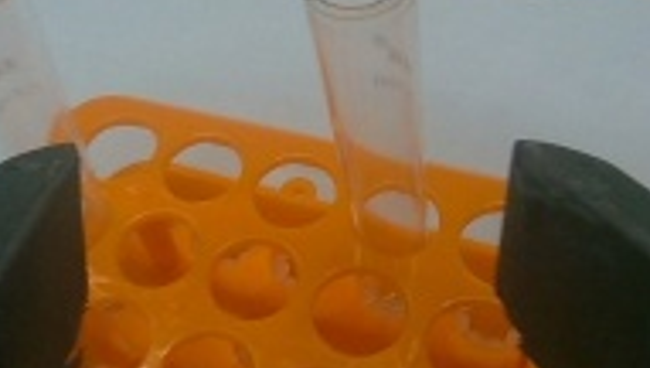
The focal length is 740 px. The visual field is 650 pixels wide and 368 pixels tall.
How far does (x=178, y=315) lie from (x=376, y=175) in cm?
4.9

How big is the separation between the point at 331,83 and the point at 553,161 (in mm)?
34

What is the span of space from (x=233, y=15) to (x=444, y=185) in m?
0.140

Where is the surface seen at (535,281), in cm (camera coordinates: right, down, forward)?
(2.6, 1.2, 9.6)

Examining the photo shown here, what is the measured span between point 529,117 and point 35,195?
0.176m

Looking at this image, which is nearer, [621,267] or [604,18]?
[621,267]

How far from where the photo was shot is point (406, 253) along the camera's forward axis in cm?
14.9

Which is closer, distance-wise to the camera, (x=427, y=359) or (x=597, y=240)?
(x=597, y=240)

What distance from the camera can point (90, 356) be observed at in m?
0.141

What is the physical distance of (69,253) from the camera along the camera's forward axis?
89mm

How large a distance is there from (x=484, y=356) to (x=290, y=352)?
0.115 ft

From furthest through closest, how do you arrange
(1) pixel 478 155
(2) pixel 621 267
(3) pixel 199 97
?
(3) pixel 199 97 > (1) pixel 478 155 > (2) pixel 621 267

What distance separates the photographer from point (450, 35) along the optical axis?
254 millimetres

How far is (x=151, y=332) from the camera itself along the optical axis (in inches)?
5.59

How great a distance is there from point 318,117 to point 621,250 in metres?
0.162

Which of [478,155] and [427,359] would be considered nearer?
[427,359]

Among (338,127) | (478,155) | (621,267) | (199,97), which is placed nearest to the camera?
(621,267)

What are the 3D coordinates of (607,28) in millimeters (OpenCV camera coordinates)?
(90, -50, 251)

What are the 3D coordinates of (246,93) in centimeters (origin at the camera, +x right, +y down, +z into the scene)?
(-2.7, -3.0, 24.6)

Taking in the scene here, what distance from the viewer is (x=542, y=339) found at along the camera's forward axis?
9.5 cm

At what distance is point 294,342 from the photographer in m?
0.139

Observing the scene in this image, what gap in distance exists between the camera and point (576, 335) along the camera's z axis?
8.8 centimetres

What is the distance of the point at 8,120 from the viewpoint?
12.4cm
